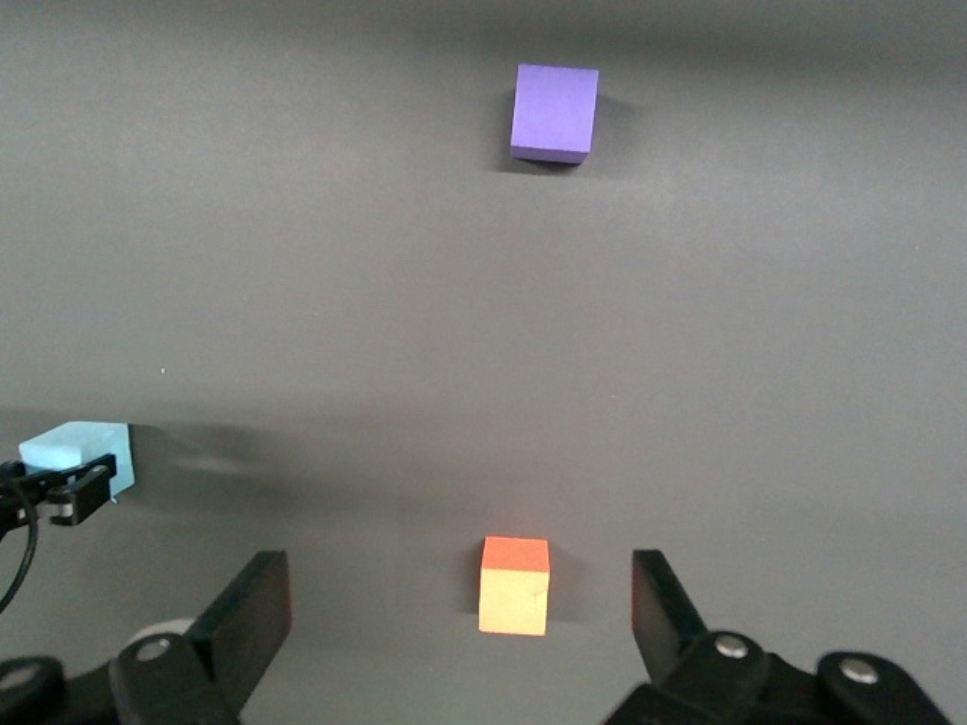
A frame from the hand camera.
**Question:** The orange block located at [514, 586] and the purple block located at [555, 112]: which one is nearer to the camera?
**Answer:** purple block

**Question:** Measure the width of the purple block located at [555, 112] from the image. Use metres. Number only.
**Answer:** 0.061

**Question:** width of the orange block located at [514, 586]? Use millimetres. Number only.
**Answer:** 61

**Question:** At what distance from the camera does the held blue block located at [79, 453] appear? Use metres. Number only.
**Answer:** 0.500

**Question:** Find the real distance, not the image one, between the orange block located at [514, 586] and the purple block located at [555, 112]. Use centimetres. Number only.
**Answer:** 39.1

